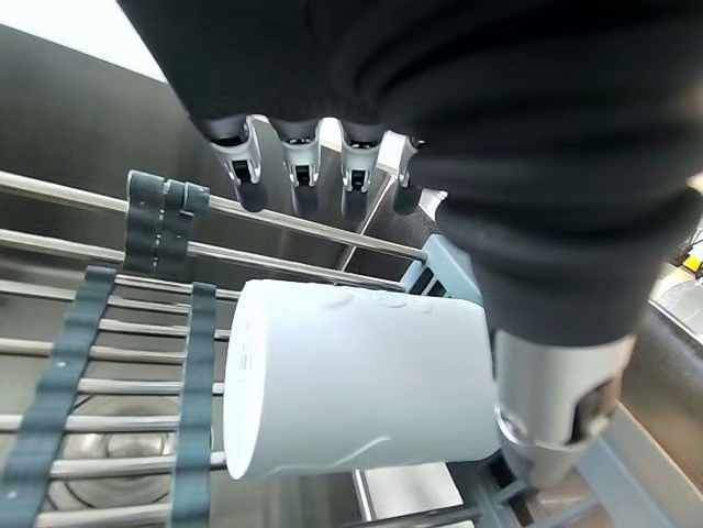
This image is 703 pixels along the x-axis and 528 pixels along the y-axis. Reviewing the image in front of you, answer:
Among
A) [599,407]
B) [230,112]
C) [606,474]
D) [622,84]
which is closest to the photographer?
[622,84]

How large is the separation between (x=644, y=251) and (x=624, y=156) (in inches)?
0.54

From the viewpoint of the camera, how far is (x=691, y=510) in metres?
0.097

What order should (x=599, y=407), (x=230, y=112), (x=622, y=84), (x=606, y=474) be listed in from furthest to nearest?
(x=606, y=474) > (x=230, y=112) > (x=599, y=407) > (x=622, y=84)

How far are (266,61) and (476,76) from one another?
4.4 centimetres

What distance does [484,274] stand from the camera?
61mm

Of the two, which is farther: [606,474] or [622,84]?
[606,474]

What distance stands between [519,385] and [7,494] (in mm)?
132

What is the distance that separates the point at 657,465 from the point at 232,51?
164 millimetres

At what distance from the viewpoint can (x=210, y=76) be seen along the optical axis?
77mm

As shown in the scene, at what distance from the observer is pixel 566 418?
0.207 feet

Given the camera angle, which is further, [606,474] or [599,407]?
[606,474]

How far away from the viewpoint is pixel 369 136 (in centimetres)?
13.6

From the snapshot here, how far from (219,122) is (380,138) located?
0.064 m

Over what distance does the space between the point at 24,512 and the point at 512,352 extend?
128 mm

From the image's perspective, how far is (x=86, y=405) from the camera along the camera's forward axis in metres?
0.165

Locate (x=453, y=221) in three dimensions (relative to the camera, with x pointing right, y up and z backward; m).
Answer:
(0.018, 0.012, -0.064)

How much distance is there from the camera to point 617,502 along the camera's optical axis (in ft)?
0.356

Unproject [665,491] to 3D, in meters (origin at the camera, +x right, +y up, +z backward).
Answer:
(0.095, -0.064, -0.103)

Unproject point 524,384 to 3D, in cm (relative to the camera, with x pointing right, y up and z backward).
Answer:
(3.2, -1.9, -6.4)

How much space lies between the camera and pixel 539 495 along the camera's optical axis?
0.410ft

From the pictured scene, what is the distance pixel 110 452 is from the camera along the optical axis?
0.183m

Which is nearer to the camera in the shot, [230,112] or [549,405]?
[549,405]
